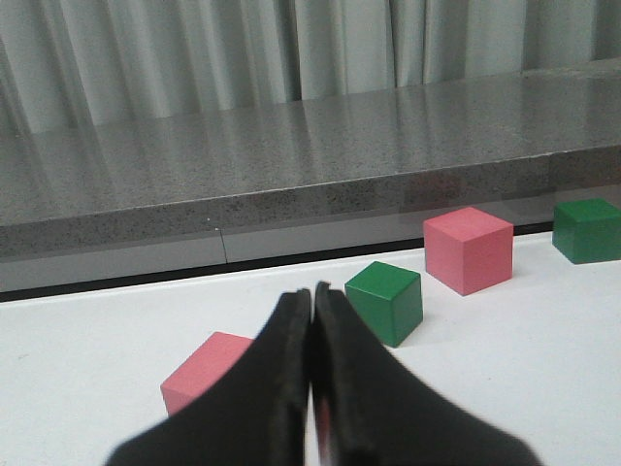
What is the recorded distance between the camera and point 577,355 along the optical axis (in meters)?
0.37

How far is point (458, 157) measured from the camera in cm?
54.8

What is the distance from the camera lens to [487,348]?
1.282 ft

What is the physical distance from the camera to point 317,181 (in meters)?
0.54

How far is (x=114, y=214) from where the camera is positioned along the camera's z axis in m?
0.53

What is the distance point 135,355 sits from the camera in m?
0.44

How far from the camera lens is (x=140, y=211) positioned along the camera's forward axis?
53.1cm

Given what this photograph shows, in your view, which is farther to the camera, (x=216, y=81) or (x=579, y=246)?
(x=216, y=81)

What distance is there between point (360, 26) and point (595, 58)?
21.97 inches

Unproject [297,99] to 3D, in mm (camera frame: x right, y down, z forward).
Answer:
(-33, -269, 1143)

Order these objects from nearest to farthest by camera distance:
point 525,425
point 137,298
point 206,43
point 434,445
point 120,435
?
point 434,445, point 525,425, point 120,435, point 137,298, point 206,43

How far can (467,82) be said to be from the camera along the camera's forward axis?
41.36 inches

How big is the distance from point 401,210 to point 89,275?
37.4 centimetres

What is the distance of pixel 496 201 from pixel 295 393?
0.51 metres

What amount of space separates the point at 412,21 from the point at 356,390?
3.629 feet

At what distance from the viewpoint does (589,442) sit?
299 millimetres

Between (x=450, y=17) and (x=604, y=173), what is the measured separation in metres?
0.68

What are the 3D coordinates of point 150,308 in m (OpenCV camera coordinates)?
(-0.173, 0.104, 0.516)

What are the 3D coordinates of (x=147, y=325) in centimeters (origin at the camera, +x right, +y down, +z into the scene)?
(-16.7, 11.6, 48.5)

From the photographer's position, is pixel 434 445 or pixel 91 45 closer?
pixel 434 445

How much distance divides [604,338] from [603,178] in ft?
0.74

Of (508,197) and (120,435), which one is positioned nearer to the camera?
(120,435)

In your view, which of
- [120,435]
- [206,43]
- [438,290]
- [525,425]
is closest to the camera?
[525,425]
